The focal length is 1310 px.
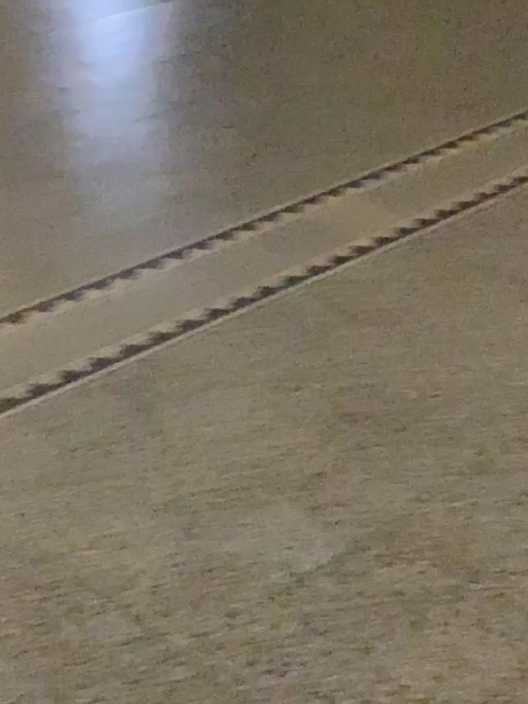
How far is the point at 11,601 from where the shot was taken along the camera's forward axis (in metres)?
2.20

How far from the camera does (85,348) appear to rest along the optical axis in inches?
117

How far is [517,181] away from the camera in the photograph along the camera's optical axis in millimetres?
3728

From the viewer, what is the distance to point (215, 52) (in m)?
4.78

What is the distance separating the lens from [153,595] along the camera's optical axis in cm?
221

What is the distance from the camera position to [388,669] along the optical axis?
6.68 feet

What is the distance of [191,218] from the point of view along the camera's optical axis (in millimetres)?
3559

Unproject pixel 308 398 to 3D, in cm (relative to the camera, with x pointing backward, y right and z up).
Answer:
(-275, 9, -10)

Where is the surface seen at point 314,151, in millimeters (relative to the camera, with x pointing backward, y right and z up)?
(-3964, 151, 603)

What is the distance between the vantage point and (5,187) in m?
3.76

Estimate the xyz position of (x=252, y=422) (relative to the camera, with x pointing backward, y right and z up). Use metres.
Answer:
(-2.67, -0.02, -0.14)

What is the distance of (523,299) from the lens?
3.11 meters
